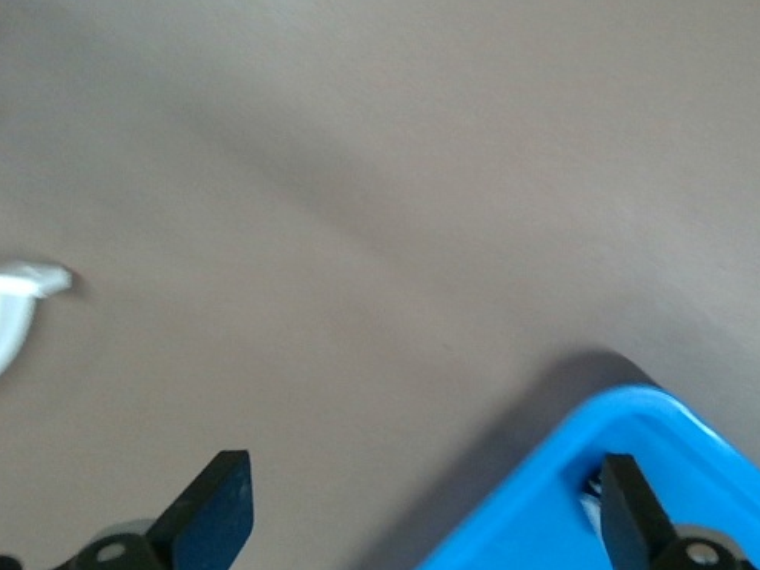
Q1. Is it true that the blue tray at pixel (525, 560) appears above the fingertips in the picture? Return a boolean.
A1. false

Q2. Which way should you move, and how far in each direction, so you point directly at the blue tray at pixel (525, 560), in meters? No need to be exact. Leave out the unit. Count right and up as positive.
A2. +0.05, -0.13

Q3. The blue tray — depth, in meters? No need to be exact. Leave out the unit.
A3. 0.34

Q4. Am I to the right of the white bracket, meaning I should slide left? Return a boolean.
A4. true

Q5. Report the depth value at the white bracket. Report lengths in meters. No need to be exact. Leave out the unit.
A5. 0.27

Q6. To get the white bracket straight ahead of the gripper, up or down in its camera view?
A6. up

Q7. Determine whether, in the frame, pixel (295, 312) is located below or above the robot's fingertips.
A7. above

